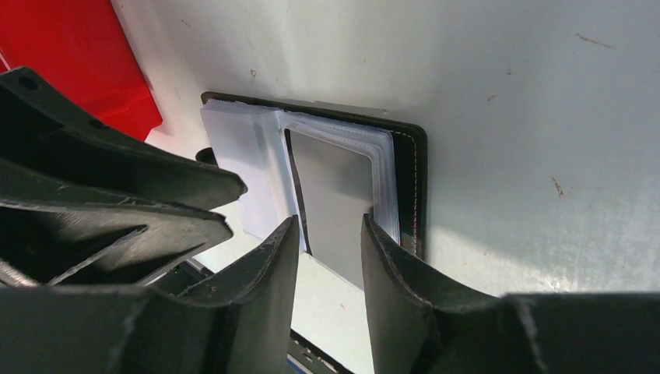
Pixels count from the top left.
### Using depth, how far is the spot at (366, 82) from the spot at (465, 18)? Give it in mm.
I get 43 mm.

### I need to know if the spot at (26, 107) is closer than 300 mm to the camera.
Yes

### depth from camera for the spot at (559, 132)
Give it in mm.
Maybe 93 mm.

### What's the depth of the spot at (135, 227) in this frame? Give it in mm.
Around 149 mm.

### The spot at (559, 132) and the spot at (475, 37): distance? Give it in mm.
approx 36 mm

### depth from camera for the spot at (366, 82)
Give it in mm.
Roughly 129 mm from the viewpoint.

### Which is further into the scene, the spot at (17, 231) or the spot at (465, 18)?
The spot at (17, 231) is further away.

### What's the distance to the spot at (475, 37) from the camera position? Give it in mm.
It's about 95 mm away.

